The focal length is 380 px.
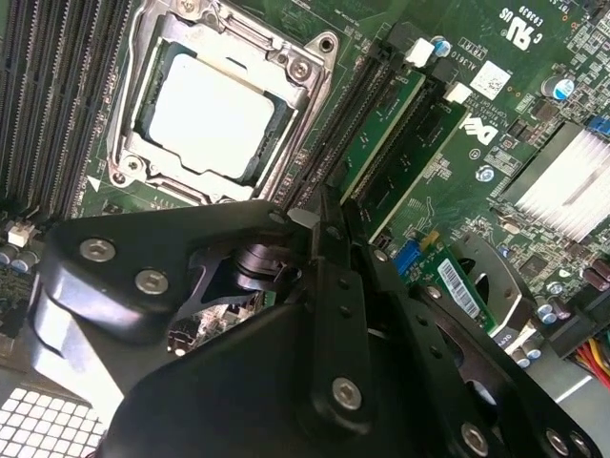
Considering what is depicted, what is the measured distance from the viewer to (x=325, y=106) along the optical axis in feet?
0.518

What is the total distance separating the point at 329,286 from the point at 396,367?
2.4 centimetres

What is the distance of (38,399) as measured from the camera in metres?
0.191

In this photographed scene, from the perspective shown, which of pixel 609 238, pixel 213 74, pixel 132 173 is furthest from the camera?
pixel 609 238

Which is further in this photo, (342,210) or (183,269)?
(342,210)

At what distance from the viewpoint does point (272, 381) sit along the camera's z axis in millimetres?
68

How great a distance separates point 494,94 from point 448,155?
0.100 feet

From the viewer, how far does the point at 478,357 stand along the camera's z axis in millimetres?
102

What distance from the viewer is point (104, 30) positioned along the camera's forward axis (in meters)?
0.142

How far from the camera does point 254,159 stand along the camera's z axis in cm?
16.5

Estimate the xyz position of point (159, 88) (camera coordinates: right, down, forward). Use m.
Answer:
(-0.057, -0.055, 0.149)

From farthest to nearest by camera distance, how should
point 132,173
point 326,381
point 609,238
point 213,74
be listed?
point 609,238 > point 132,173 > point 213,74 > point 326,381

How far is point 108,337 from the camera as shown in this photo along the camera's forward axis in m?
0.070

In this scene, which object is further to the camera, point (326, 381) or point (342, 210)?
point (342, 210)

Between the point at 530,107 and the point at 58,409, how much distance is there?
0.883 ft

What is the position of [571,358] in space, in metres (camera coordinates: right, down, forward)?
(0.148, 0.073, 0.207)

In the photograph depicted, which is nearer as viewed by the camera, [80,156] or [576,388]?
[80,156]

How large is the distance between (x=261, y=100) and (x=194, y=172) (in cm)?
4.4

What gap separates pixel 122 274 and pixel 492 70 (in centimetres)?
15.7

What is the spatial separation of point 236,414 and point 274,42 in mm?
129

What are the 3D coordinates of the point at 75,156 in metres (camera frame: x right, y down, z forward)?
(-0.102, -0.031, 0.168)

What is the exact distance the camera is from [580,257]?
0.201m

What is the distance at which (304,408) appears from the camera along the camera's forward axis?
0.205 feet
